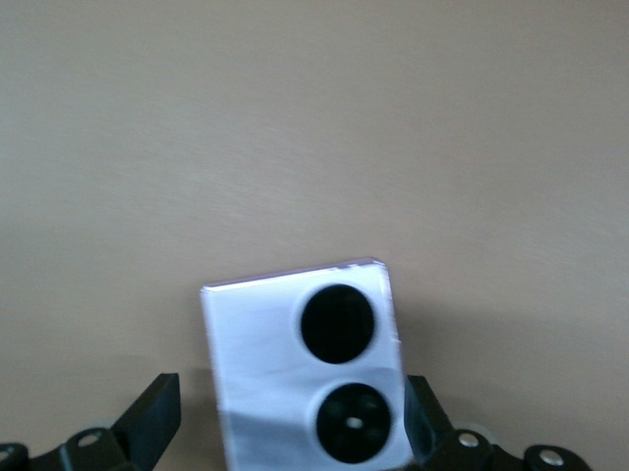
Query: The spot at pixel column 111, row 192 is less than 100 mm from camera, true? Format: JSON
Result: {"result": false}
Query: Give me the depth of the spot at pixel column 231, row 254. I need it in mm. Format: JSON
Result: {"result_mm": 171}
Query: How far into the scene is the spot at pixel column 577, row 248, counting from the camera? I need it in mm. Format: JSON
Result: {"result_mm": 172}
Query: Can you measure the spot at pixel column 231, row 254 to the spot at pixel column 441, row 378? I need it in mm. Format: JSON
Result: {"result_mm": 109}
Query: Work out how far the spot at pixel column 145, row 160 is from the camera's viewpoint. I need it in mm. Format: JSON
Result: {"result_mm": 172}
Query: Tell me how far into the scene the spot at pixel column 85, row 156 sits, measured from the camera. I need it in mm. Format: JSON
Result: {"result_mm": 172}
